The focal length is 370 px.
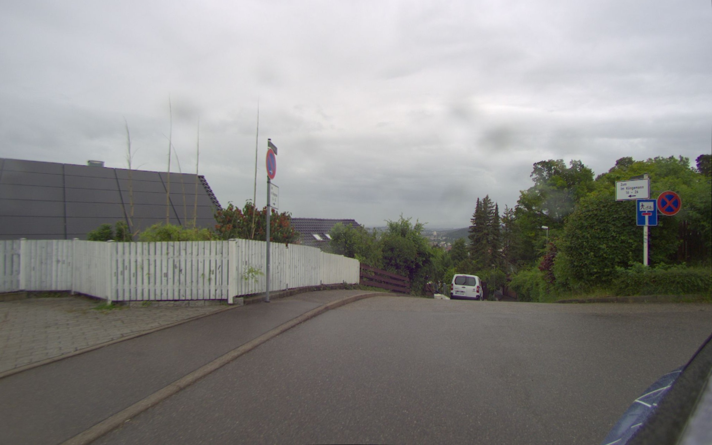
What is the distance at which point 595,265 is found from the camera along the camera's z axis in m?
9.94

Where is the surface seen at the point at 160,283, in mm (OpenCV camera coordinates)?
(-3331, 1086, 6417)

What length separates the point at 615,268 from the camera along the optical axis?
9.62 metres

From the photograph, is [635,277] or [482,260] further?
[482,260]

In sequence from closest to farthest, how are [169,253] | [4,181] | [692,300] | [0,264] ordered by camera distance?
[169,253] < [0,264] < [692,300] < [4,181]

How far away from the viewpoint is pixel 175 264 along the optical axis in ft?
21.0

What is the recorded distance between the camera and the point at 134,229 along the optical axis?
6739 millimetres

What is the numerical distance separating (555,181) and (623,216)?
71.2m

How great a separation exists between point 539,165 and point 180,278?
85.7 meters

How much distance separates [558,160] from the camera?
7604cm

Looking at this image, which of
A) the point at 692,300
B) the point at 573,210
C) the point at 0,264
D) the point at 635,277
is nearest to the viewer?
the point at 0,264

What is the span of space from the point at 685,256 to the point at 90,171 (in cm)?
2050

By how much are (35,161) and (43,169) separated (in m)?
0.72

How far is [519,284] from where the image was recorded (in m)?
49.8

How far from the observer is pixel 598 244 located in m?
9.90

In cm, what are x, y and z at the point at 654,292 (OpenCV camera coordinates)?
(701, 165, 852)

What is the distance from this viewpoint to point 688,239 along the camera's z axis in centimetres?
1019

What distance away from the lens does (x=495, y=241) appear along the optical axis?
2637 inches

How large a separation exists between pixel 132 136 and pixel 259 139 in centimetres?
231

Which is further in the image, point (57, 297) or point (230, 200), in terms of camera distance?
point (230, 200)

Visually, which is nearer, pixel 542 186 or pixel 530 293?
pixel 530 293

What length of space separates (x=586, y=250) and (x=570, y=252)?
0.81m

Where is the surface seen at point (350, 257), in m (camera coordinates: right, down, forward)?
(-0.01, 1.32, 12.95)
